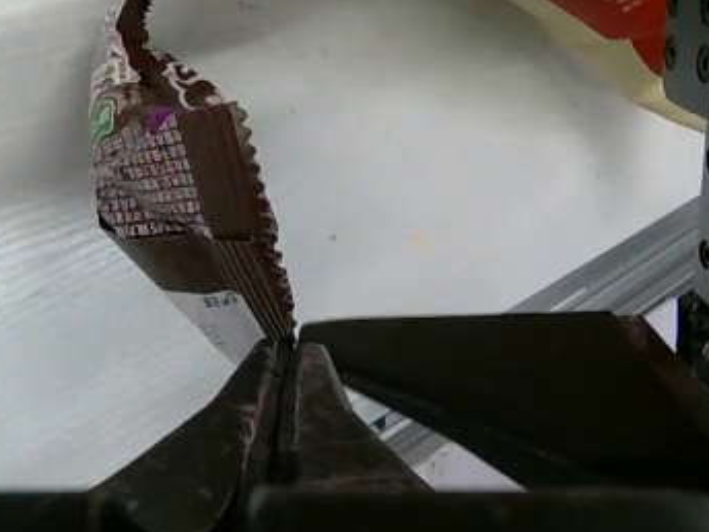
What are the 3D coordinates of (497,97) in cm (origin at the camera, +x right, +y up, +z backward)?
(5.7, 6.7, -32.8)

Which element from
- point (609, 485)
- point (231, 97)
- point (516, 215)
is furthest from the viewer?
point (516, 215)

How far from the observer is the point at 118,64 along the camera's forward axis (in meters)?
0.196

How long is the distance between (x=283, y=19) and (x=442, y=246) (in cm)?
11.5

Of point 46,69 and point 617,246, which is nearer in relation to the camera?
point 46,69

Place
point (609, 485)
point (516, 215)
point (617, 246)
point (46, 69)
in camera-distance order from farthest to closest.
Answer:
point (617, 246) → point (516, 215) → point (46, 69) → point (609, 485)

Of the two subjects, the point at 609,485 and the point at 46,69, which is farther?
the point at 46,69

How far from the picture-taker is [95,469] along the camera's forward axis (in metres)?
0.254

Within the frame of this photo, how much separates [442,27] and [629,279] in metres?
0.187

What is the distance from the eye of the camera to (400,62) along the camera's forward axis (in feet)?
0.961

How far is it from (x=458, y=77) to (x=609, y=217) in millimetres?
127

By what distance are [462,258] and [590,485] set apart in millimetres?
210

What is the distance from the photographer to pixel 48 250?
0.229 meters

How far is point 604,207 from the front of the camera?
1.280 feet

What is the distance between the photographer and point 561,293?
38.5 cm

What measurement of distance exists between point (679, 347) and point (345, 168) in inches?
10.66

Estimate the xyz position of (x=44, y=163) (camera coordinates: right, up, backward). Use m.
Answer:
(-0.087, 0.029, -0.223)

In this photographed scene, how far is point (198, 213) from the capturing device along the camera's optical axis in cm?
13.7

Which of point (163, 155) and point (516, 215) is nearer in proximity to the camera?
point (163, 155)

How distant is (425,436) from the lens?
35.9 cm

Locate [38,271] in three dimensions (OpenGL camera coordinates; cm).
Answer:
(-9.1, -0.1, -22.8)

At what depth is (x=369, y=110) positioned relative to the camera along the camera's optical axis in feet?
0.950
